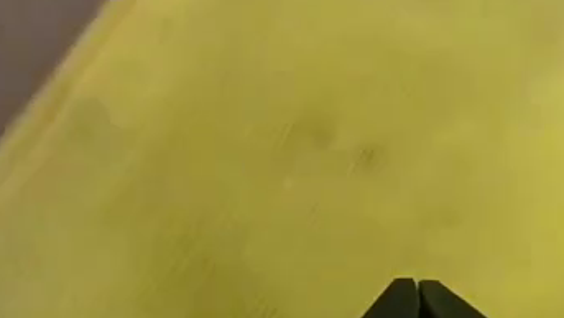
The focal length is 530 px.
What distance is point (x=379, y=233) from the camera at?
A. 28 mm
B. 13 mm
C. 134 mm
D. 62 mm
C
Let me know the depth of point (x=484, y=191).
A. 139 mm
B. 65 mm
A
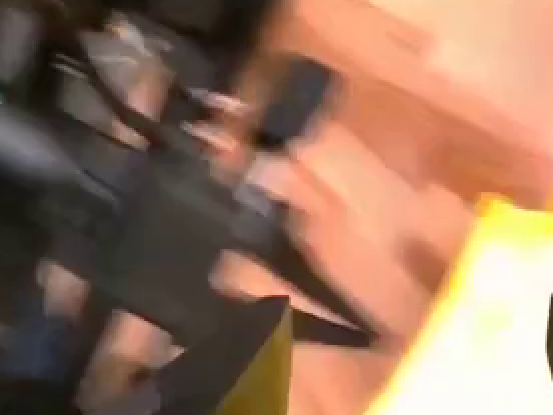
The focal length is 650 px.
What distance is point (x=55, y=129) from the camera at?
A. 139 mm
B. 251 mm
B
Let me know the depth of point (x=475, y=409).
A. 154 mm
B. 262 mm
B
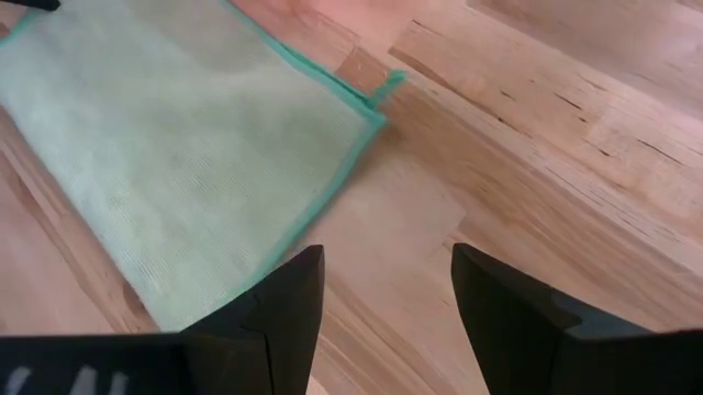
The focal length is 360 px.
What distance is point (x=374, y=262) from the camera at?
A. 116 mm
B. 201 mm
C. 67 mm
B
Let me know the depth of point (x=260, y=309).
A. 65 mm
B. 129 mm
A
